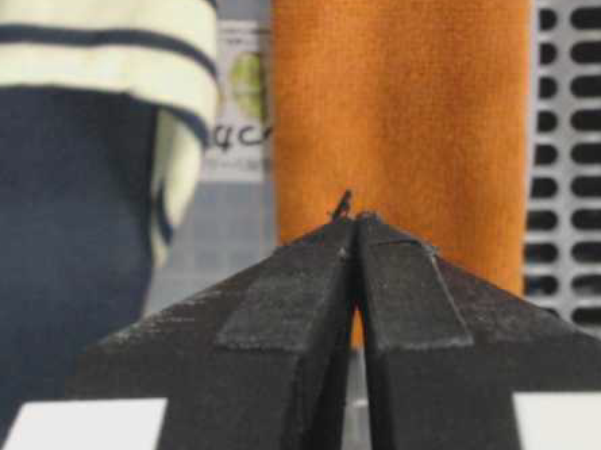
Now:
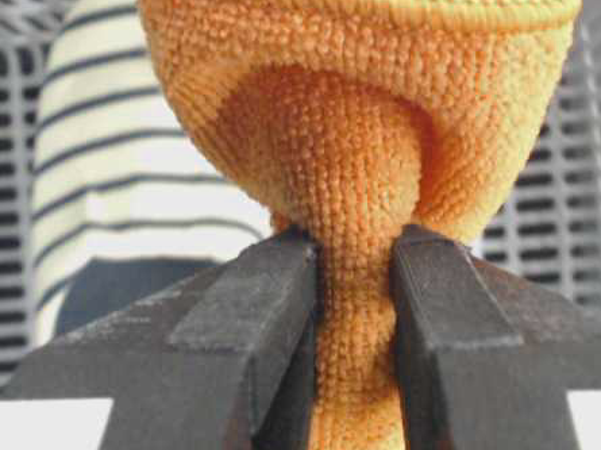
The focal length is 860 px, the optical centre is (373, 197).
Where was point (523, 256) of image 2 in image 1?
[576, 120]
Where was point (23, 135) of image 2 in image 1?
out of view
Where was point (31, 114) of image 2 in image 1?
out of view
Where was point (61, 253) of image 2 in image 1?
out of view
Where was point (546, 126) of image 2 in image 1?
out of view
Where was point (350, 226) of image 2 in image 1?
out of view
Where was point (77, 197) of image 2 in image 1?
out of view
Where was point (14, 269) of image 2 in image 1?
out of view
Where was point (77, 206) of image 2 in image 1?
out of view
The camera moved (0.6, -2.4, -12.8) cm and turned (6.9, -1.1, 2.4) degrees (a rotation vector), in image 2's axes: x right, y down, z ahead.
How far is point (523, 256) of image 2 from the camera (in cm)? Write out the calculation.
Match in image 1: (576, 120)
Lens distortion: small
Without the rotation = (576, 120) rotated by (-6.9, 1.1, -2.4) degrees = (591, 215)
Parallax in x = 591 - 523 = 68 px
Pixels from centre = 591 - 373 = 218 px
Depth = (focal length * move right - pixels from centre * move ahead) / parallax = (860 * 0.6 - 218 * (-12.8)) / 68 = (516 - (-2790.4)) / 68 = 3306.4 / 68 = 48.6 cm
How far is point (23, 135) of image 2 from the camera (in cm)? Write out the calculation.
Match in image 1: out of view, so can't triangulate
Estimated depth ~ 43.9 cm
